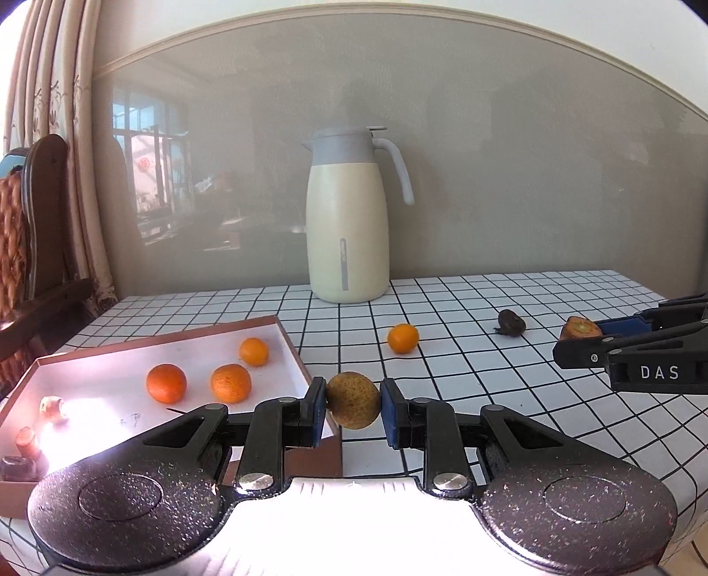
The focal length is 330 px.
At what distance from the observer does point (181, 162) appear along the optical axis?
560 mm

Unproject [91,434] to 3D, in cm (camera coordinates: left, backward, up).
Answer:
(25.8, -23.0, -12.7)

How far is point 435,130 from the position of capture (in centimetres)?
55.8

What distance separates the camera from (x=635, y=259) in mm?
656

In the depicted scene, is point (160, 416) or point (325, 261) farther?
point (325, 261)

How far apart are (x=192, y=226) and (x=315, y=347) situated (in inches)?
16.09

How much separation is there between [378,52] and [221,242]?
1.610ft

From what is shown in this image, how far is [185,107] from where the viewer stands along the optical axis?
51.8cm

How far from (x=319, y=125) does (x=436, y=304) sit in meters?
0.389

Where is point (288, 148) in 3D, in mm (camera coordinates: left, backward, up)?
(122, -564, 296)

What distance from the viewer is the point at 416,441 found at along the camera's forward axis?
0.099 metres

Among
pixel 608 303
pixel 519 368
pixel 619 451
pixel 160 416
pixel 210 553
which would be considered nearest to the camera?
pixel 210 553

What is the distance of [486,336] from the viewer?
403mm

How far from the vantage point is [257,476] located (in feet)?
0.204

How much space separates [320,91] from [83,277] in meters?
0.649

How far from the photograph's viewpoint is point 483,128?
55.4 cm

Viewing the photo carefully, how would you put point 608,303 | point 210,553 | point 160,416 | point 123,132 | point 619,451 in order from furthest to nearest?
point 123,132 > point 608,303 > point 160,416 > point 619,451 > point 210,553

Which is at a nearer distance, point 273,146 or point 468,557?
point 468,557

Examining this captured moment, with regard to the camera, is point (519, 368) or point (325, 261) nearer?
point (519, 368)

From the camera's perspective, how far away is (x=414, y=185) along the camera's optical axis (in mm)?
595

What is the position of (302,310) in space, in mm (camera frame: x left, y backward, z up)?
(79, -511, -7)

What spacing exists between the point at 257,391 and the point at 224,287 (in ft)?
1.328

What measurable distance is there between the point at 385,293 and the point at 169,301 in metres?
0.414
